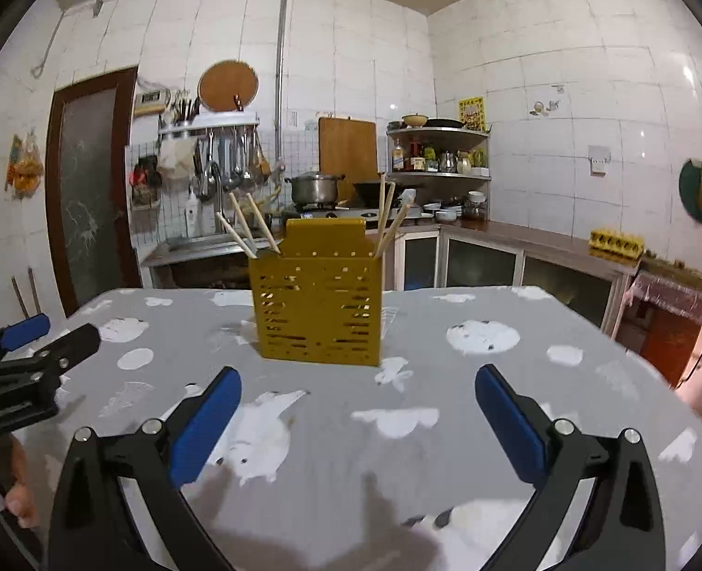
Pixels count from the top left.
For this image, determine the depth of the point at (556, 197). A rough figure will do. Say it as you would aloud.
one hundred thirty-six centimetres
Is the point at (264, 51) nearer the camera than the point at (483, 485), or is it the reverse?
the point at (483, 485)
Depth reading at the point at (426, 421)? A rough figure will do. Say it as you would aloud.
twenty-four centimetres
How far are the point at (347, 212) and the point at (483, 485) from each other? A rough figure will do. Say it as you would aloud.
one hundred thirty-one centimetres
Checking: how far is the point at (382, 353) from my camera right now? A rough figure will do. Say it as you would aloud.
thirty-five centimetres
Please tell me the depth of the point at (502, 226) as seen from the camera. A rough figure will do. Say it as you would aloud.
one hundred fifty-five centimetres
